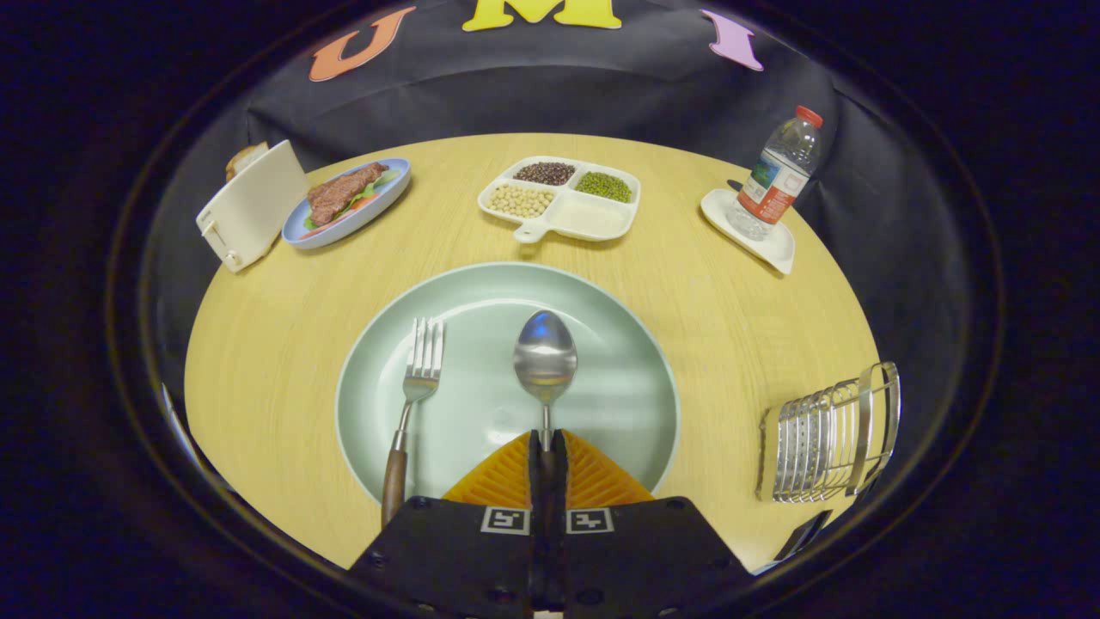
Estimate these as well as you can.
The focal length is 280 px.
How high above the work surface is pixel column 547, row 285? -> 22 millimetres
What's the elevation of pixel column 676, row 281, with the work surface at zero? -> 0 millimetres
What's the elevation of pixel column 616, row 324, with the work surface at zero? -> 21 millimetres
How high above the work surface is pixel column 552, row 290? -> 20 millimetres
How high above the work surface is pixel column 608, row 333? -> 15 millimetres
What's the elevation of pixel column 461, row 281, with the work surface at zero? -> 26 millimetres
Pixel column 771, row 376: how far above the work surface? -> 0 millimetres
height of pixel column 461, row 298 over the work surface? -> 16 millimetres
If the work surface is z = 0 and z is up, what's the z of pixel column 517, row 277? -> 25 millimetres
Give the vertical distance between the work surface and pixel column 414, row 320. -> 18 millimetres
